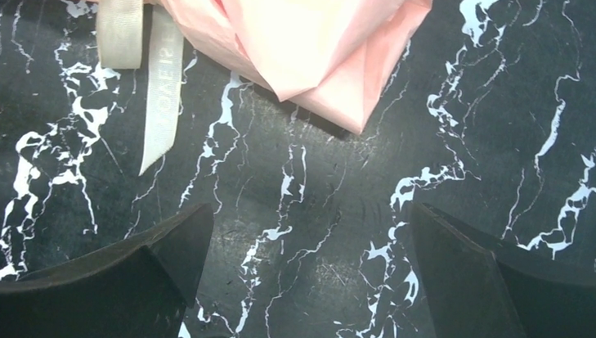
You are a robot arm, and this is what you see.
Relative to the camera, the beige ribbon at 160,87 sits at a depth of 27.4 centimeters.
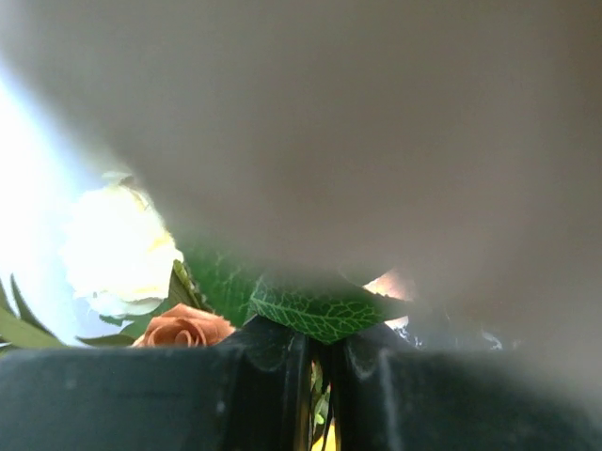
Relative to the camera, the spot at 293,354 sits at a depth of 7.4 centimeters.
